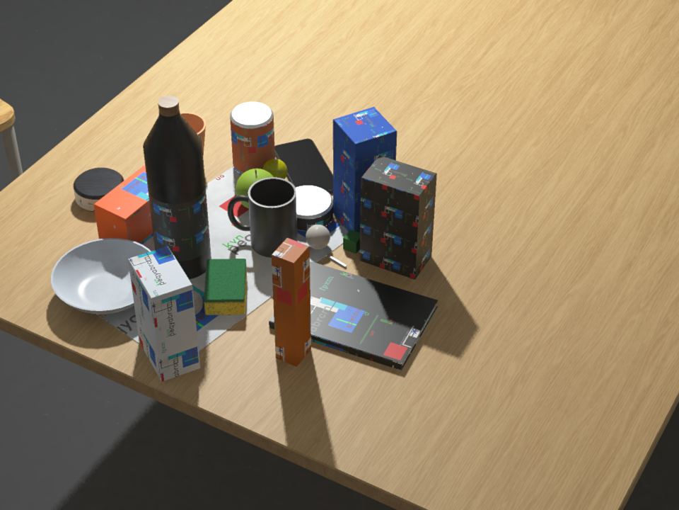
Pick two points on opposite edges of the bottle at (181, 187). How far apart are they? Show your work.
Actual size ≈ 8.6 cm
Edge pixels: (148, 190), (205, 185)
Apparent size = sqrt((205 - 148)^2 + (190 - 185)^2) = 57 px
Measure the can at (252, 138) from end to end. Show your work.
Actual size ≈ 11.2 cm
Edge pixels: (250, 102), (254, 167)
Apparent size = sqrt((254 - 250)^2 + (167 - 102)^2) = 65 px
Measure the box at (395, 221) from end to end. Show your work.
Actual size ≈ 18.1 cm
Edge pixels: (392, 271), (399, 162)
Apparent size = sqrt((399 - 392)^2 + (271 - 162)^2) = 109 px
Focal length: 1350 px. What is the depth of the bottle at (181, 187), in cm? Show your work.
Distance = focal length * actual size / apparent size = 1350 * 8.6 / 57 = 203.7 cm
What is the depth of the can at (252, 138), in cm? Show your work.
Distance = focal length * actual size / apparent size = 1350 * 11.2 / 65 = 232.6 cm
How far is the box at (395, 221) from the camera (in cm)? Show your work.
Distance = focal length * actual size / apparent size = 1350 * 18.1 / 109 = 224.2 cm
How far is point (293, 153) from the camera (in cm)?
236.4
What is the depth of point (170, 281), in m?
1.88
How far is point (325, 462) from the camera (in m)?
1.85
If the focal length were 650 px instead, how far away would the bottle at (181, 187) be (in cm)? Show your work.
Distance = focal length * actual size / apparent size = 650 * 8.6 / 57 = 98.1 cm
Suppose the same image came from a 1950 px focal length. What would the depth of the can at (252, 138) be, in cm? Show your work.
Distance = focal length * actual size / apparent size = 1950 * 11.2 / 65 = 336.0 cm
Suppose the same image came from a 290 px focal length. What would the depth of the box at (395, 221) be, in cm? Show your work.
Distance = focal length * actual size / apparent size = 290 * 18.1 / 109 = 48.2 cm
